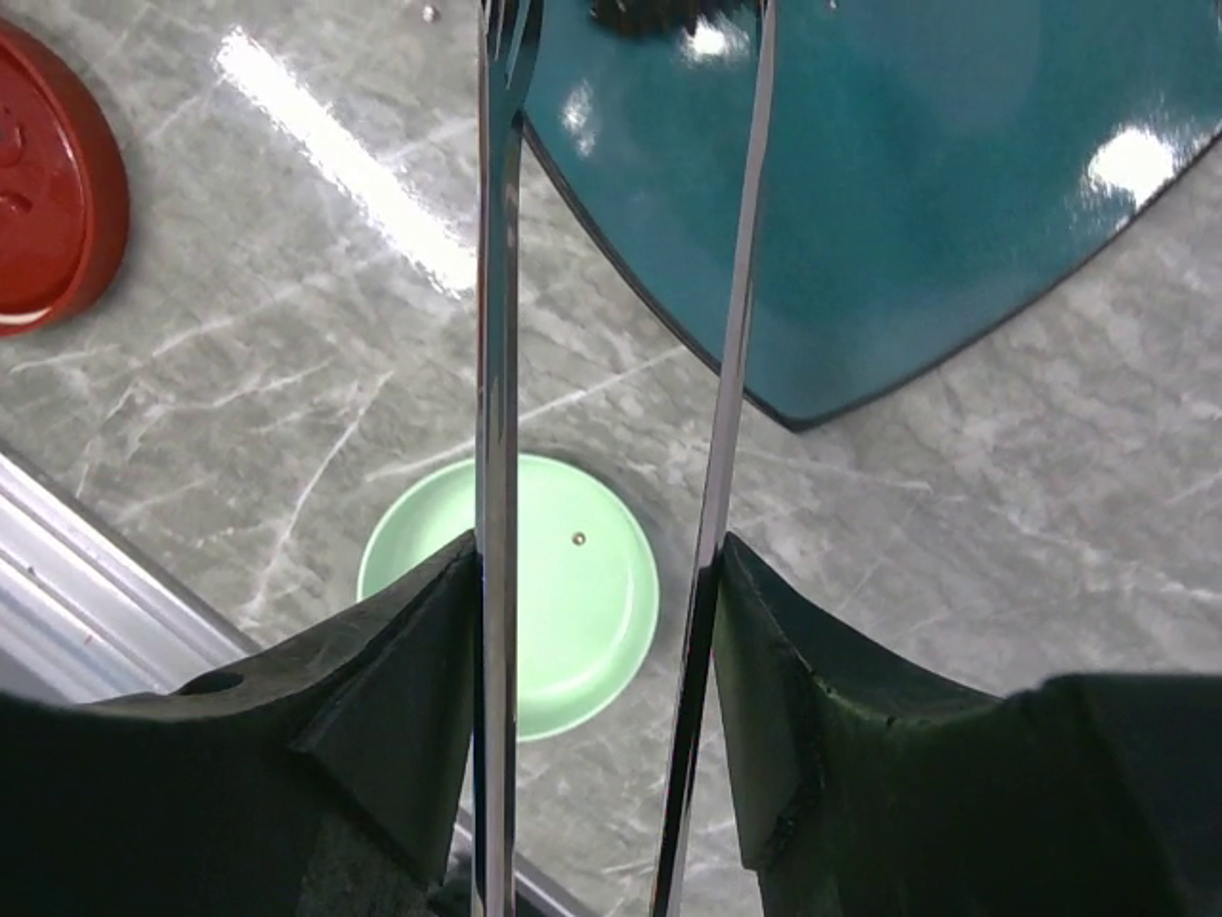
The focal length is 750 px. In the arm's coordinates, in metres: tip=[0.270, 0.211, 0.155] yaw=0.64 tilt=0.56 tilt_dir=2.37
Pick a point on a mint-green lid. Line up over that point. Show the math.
Mint-green lid: pixel (587, 572)
Where the gripper would land: (652, 384)
Error right in the image ~ -0.026 m
Error up in the image ~ -0.077 m
Image right, in the arm's axes = (cos(yaw), sin(yaw)) = (cos(0.64), sin(0.64)) = (0.802, 0.597)
Image up, in the arm's axes = (-sin(yaw), cos(yaw)) = (-0.597, 0.802)
Move = error right * image right + error up * image up = -0.026 * (0.802, 0.597) + (-0.077) * (-0.597, 0.802) = (0.025, -0.077) m
Goal = tip + move = (0.270, 0.211) + (0.025, -0.077) = (0.295, 0.134) m
Length of the move = sqrt(0.025**2 + (-0.077)**2) = 0.081 m
Lined up before moving (within 0.02 m)? 0.081 >= 0.02, so no
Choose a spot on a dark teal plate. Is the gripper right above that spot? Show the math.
Dark teal plate: pixel (965, 144)
Where the gripper would land: (652, 384)
Error right in the image ~ 0.099 m
Error up in the image ~ 0.083 m
Image right, in the arm's axes = (cos(yaw), sin(yaw)) = (cos(0.64), sin(0.64)) = (0.802, 0.597)
Image up, in the arm's axes = (-sin(yaw), cos(yaw)) = (-0.597, 0.802)
Move = error right * image right + error up * image up = 0.099 * (0.802, 0.597) + 0.083 * (-0.597, 0.802) = (0.030, 0.126) m
Goal = tip + move = (0.270, 0.211) + (0.030, 0.126) = (0.300, 0.337) m
Length of the move = sqrt(0.030**2 + 0.126**2) = 0.130 m
Lined up (within 0.02 m)? 0.130 >= 0.02, so no
